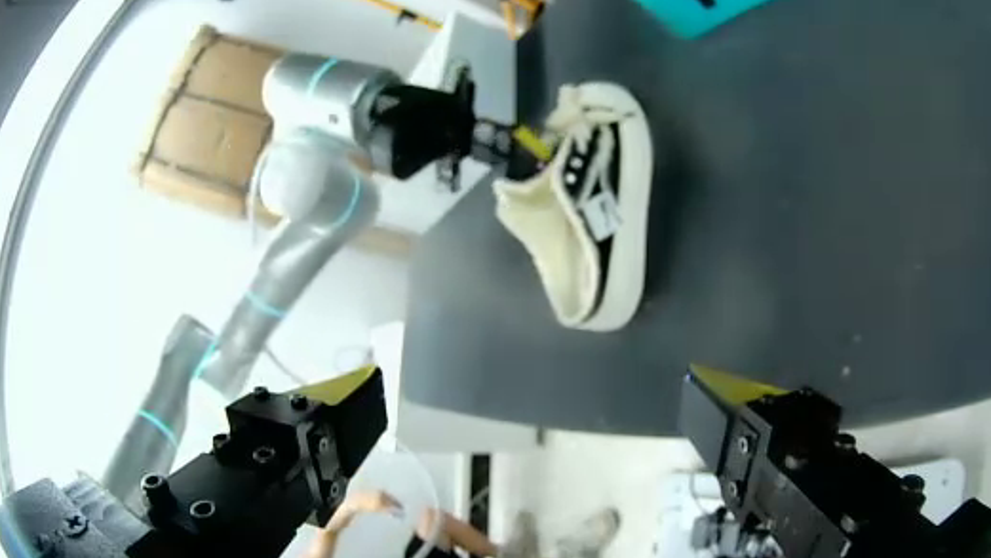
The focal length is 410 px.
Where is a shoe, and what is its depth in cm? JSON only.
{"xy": [579, 218], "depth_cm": 32.9}
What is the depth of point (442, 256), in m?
0.754
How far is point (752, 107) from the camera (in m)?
0.292
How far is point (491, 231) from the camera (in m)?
0.612
